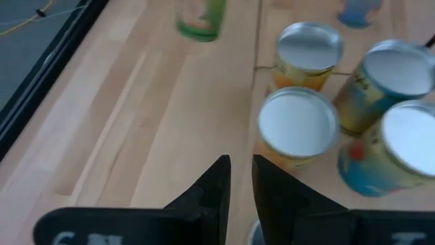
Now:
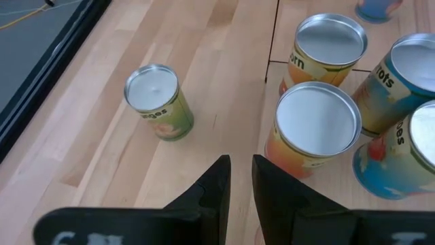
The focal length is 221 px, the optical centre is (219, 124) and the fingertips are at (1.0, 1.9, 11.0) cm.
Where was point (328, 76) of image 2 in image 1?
[309, 81]
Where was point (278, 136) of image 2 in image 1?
[261, 140]
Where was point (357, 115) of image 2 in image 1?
[336, 117]
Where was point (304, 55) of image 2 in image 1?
[285, 61]
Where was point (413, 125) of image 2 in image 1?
[386, 125]
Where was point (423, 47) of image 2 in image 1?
[394, 51]
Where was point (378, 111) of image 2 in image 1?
[357, 112]
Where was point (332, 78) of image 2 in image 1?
[313, 83]
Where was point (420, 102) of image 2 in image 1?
[391, 103]
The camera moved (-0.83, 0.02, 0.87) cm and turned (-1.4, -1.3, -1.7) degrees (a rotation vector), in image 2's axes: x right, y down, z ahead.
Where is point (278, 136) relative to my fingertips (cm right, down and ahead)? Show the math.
In image 1: (261, 140)
Lens distortion: small
With the camera's turn undone = (261, 140) rotated by (1.4, 1.3, 1.7) degrees = (266, 136)
Parallax in x = 266 - 278 = -12 px
Pixels from centre = 266 - 219 = 47 px
Depth = (focal length * move right - pixels from centre * move ahead) / parallax = (221 * (-0.83) - 47 * 0.87) / (-12) = (-183.43 - 40.89) / (-12) = -224.32 / (-12) = 18.7 cm
Right of the camera = (x - centre x) * depth / focal length = (278 - 219) * 18.7 / 221 = 5.0 cm
Down from the camera = (y - centre y) * depth / focal length = (136 - 124) * 18.7 / 221 = 1.0 cm
Offset = (right, down, depth) - fingertips = (5.0, 1.0, 18.7) - (1.0, 1.9, 11.0) = (4.0, -0.9, 7.7) cm
Is that point where the fingertips would close? no
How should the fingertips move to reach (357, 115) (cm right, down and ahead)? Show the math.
In image 1: (336, 117)
Lens distortion: small, but the parallax is too slight for a reliable depth
Estimated depth ~ 17.8 cm
Right of the camera ~ 11.3 cm
Down from the camera ~ -0.8 cm
Offset = (right, down, depth) - fingertips = (11.3, -0.8, 17.8) - (1.0, 1.9, 11.0) = (10.3, -2.7, 6.8) cm
Is that point where the fingertips would close? no
